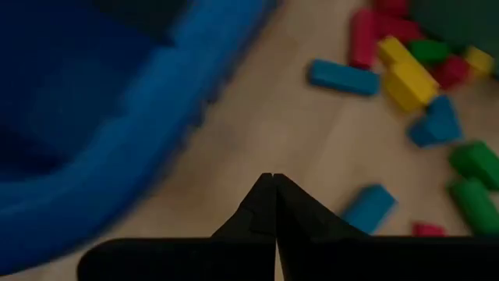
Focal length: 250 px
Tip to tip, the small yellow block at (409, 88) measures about 2.4 inches.
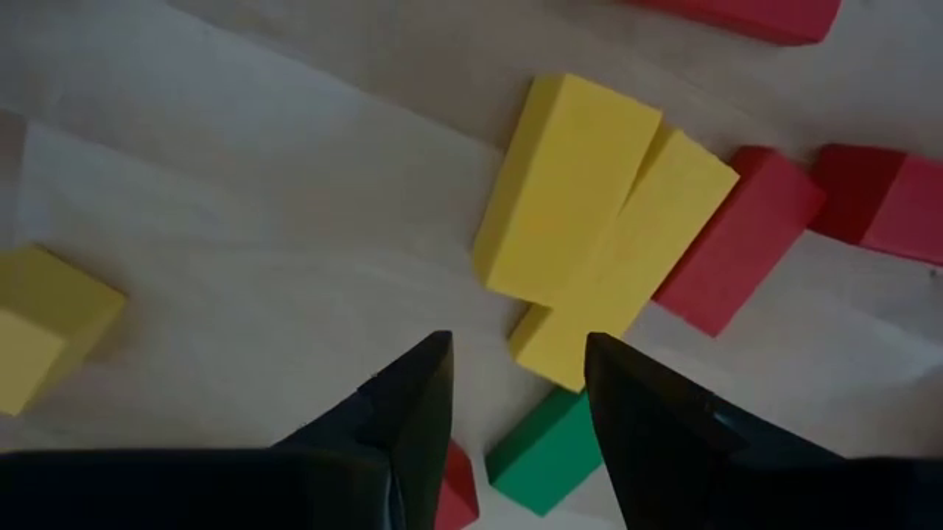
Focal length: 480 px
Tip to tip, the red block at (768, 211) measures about 2.3 inches.
